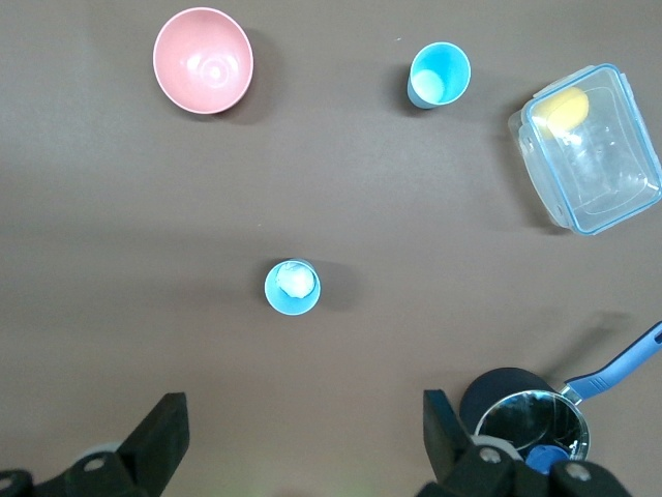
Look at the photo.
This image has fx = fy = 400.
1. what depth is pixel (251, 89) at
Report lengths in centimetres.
Somewhere near 59 cm.
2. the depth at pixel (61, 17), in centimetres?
Pixel (61, 17) sits about 58 cm away.
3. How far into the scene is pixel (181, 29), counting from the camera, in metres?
The camera is 0.55 m from pixel (181, 29).
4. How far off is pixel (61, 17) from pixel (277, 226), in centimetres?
Looks like 43 cm.
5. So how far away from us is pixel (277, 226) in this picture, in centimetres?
That's 62 cm.
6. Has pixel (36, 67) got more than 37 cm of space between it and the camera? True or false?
true
